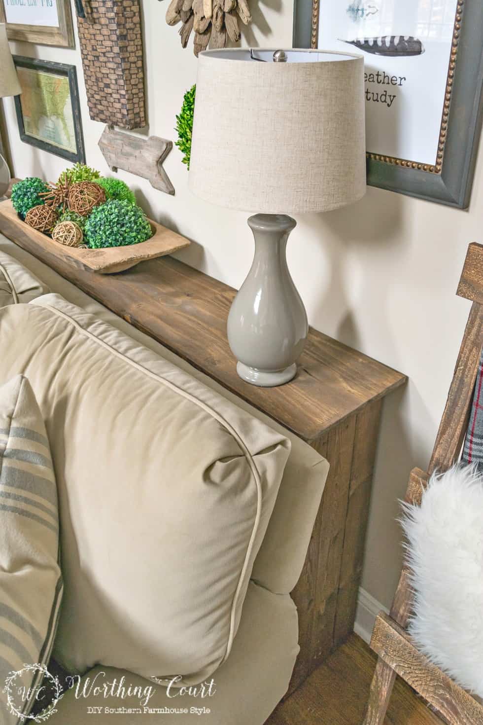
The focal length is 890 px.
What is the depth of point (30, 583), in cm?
138.8
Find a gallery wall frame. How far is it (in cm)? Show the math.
Pixel: (51, 110)
Edges: (33, 58), (68, 160)
Apparent size = √((68 - 33)² + (160 - 58)²) = 108 px
Physical size ≈ 31.1 cm
Depth = focal length × physical size / apparent size = 890 × 31.1 / 108 = 256.3 cm
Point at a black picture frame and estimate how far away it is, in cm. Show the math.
Pixel: (74, 100)
Edges: (42, 61), (66, 160)
Apparent size = √((66 - 42)² + (160 - 61)²) = 102 px
Physical size ≈ 28.5 cm
Depth = focal length × physical size / apparent size = 890 × 28.5 / 102 = 248.7 cm
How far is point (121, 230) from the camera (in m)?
2.091
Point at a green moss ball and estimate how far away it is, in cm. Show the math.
Pixel: (117, 225)
Edges: (86, 228), (148, 222)
Apparent size = √((148 - 86)² + (228 - 222)²) = 62 px
Physical size ≈ 15.0 cm
Depth = focal length × physical size / apparent size = 890 × 15.0 / 62 = 215.3 cm
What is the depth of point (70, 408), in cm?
150.5
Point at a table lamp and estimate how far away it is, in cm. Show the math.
Pixel: (276, 176)
Edges: (264, 385), (285, 52)
Apparent size = √((285 - 264)² + (385 - 52)²) = 334 px
Physical size ≈ 56.2 cm
Depth = focal length × physical size / apparent size = 890 × 56.2 / 334 = 149.8 cm
